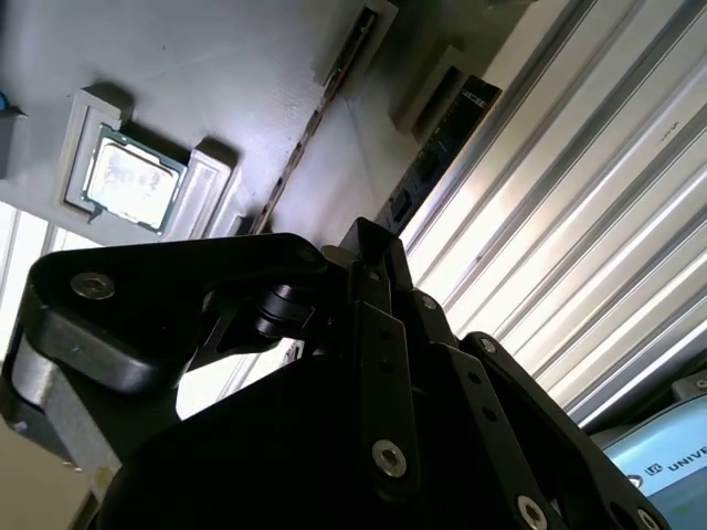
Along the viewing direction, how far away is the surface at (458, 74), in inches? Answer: It's roughly 6.1 in from the lens.
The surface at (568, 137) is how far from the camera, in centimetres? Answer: Approximately 19.8 cm.
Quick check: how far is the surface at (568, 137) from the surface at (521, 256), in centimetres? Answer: Straight line: 6.3 cm.
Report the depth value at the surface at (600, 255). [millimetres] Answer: 228 mm from the camera.
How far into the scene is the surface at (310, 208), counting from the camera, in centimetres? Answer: I'd estimate 20.7 cm.
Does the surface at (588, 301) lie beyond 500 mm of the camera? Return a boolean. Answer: False
